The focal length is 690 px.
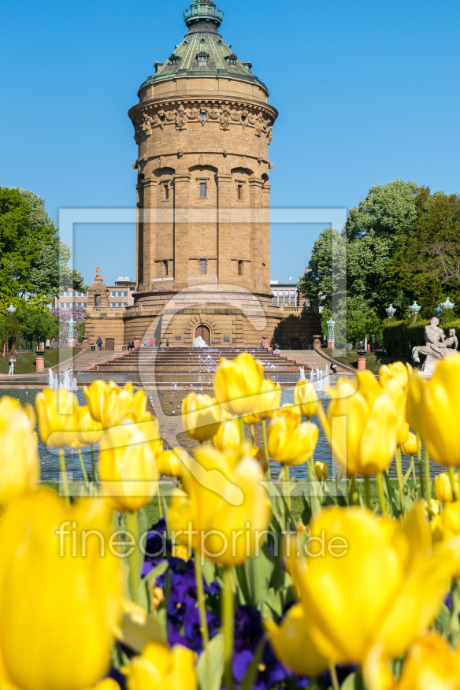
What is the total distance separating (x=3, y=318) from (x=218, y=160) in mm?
16152

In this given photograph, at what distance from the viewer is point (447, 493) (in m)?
2.39

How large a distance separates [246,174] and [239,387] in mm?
43632

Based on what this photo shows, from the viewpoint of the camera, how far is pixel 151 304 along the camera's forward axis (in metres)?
42.7

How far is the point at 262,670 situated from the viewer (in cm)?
162

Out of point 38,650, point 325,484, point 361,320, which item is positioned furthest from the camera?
point 361,320

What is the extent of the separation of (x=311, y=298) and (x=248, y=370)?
52617mm

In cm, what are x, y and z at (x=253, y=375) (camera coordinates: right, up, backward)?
(7, -10, -216)

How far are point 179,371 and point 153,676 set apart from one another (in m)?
30.3

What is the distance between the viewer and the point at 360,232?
52.0 m

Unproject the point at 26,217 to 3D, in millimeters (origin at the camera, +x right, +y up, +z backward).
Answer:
(-12579, 7830, -42511)

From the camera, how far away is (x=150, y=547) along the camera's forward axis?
9.13 feet

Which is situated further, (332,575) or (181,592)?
(181,592)

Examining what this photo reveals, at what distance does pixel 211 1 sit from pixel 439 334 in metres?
37.3

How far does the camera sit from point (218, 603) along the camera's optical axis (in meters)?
2.16

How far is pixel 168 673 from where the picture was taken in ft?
3.21

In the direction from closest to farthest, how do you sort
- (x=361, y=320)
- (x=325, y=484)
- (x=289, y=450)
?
1. (x=289, y=450)
2. (x=325, y=484)
3. (x=361, y=320)

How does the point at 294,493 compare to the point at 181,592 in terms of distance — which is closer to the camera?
the point at 181,592

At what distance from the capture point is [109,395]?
206cm

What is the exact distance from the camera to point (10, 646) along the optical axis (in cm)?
66

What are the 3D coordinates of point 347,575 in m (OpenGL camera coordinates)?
(0.13, -0.26, -0.75)

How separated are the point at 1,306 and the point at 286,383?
21.8 m

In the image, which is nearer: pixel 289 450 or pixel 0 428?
pixel 0 428
